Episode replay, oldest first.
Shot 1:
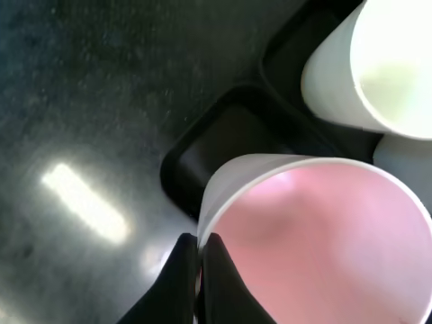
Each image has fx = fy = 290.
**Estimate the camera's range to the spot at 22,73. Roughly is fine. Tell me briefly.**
Looks like 20 cm.

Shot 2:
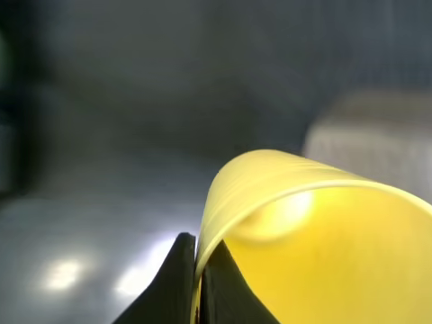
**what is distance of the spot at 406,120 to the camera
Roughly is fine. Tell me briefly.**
Approximately 32 cm.

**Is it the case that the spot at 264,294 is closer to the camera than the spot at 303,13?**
Yes

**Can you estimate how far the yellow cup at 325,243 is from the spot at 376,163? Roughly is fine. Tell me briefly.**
~20 cm

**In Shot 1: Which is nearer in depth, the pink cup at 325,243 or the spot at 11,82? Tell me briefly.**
The pink cup at 325,243 is the nearer one.

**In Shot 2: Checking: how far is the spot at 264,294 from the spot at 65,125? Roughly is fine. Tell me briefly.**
Straight line: 22 cm.

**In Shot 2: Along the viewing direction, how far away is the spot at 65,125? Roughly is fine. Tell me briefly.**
Estimated at 25 cm.

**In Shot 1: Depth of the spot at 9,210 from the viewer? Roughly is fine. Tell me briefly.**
Looks like 20 cm.

